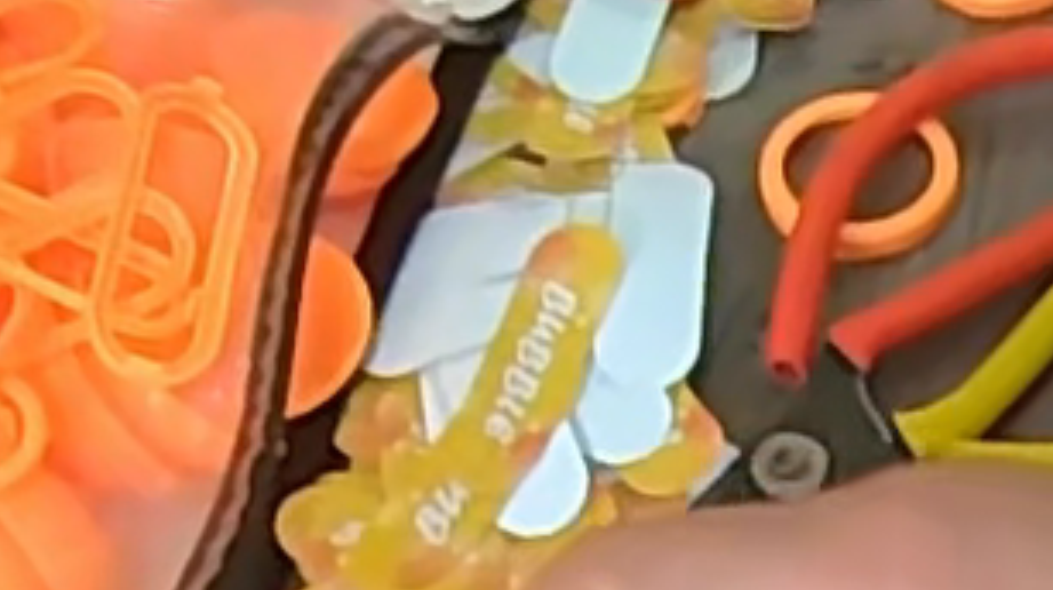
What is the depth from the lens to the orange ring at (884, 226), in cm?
37.9
